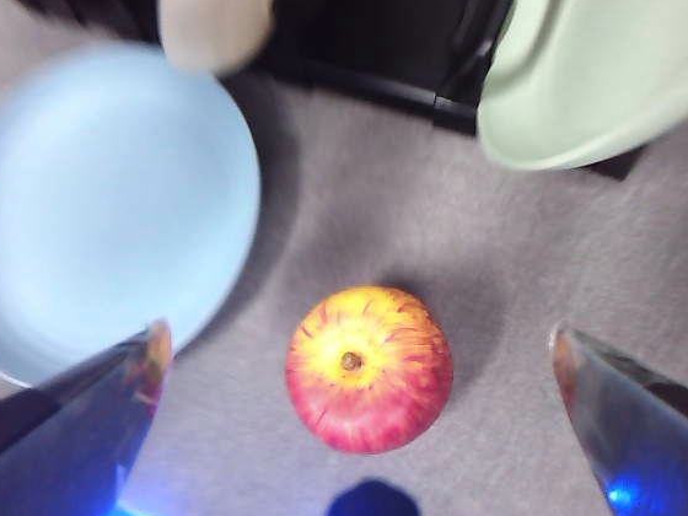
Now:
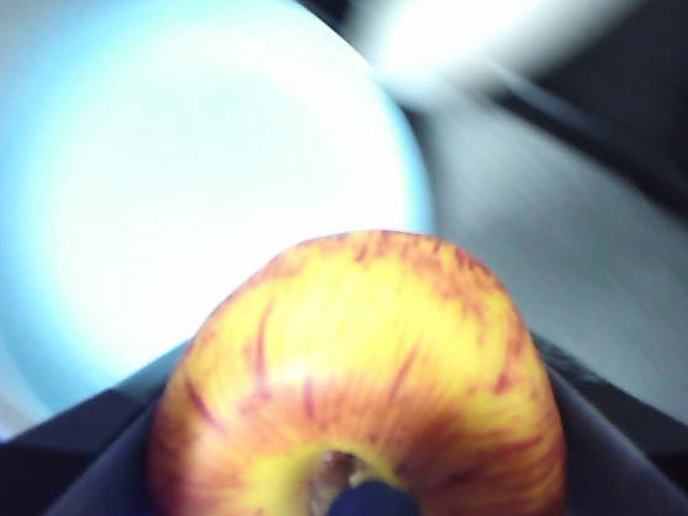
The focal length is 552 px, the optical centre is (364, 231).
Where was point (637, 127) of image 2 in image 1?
[409, 78]
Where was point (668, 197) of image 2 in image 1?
[442, 120]
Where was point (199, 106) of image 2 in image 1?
[107, 137]
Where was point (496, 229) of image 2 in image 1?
[331, 174]
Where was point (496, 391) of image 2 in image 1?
moved
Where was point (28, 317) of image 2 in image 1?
[0, 313]
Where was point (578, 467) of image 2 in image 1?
on the gripper
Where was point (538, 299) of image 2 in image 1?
[369, 216]
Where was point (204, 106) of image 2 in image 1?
[111, 136]
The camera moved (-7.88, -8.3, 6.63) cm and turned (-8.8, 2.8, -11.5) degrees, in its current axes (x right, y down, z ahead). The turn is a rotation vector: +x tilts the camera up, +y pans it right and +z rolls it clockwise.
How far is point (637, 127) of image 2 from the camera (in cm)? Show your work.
Match in image 1: (409, 78)
Lens distortion: small
Corrected for the turn = (409, 78) rotated by (8.8, -2.8, 11.5) degrees = (424, -6)
Disparity in x = 424 - 637 = -213 px
Pixels from centre = 424 - 364 = 60 px
Depth = (focal length * move right - pixels from centre * move ahead) / disparity = (552 * (-7.88) - 60 * 6.63) / (-213) = (-4349.76 - 397.8) / (-213) = -4747.56 / (-213) = 22.3 cm
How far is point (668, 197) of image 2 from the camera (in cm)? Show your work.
Match in image 1: (442, 120)
Lens distortion: small
Corrected for the turn = (442, 120) rotated by (8.8, -2.8, 11.5) degrees = (447, 46)
Disparity in x = 447 - 668 = -221 px
Pixels from centre = 447 - 364 = 83 px
Depth = (focal length * move right - pixels from centre * move ahead) / disparity = (552 * (-7.88) - 83 * 6.63) / (-221) = (-4349.76 - 550.29) / (-221) = -4900.05 / (-221) = 22.2 cm
